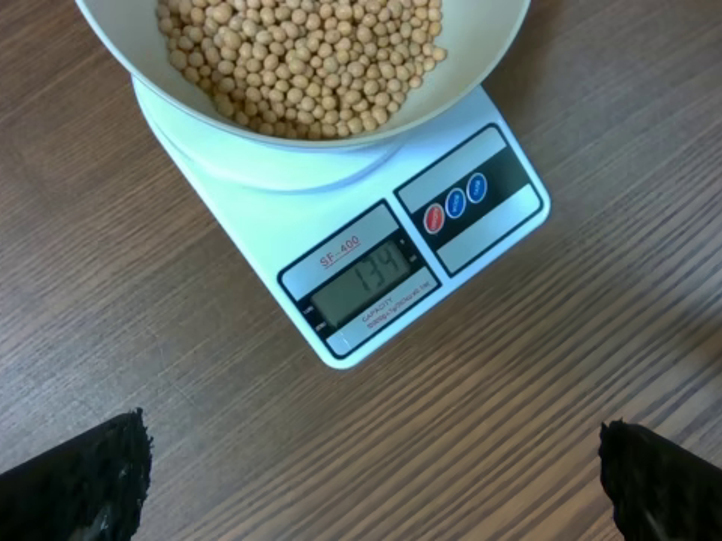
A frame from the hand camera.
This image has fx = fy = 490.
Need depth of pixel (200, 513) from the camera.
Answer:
0.259 m
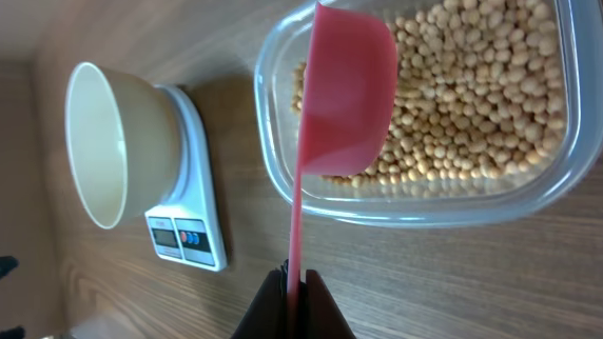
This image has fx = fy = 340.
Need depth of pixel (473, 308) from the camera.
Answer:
0.213 m
